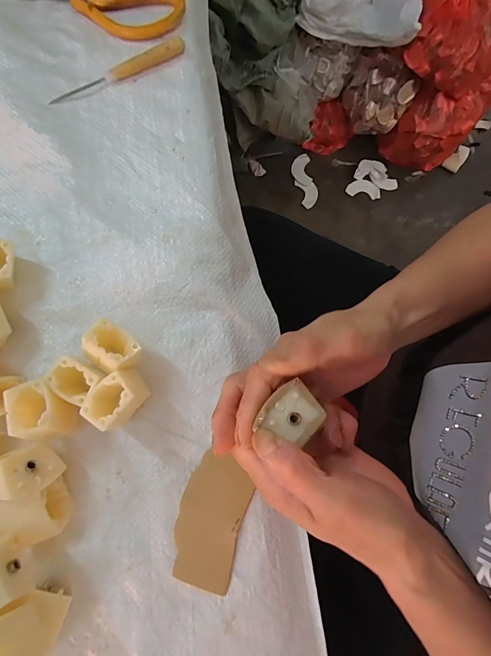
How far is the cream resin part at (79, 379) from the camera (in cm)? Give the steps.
Edges: (86, 362), (59, 396)
Real size ≈ 3.2 cm
Size in the image = √((86 - 59)² + (396 - 362)²) = 43 px
Focal length ≈ 340 px
Depth = focal length × real size / size in the image = 340 × 3.2 / 43 = 25.3 cm
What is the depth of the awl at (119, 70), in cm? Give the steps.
Edges: (49, 105), (182, 39)
Real size ≈ 13.7 cm
Size in the image = √((182 - 49)² + (105 - 39)²) = 148 px
Depth = focal length × real size / size in the image = 340 × 13.7 / 148 = 31.5 cm
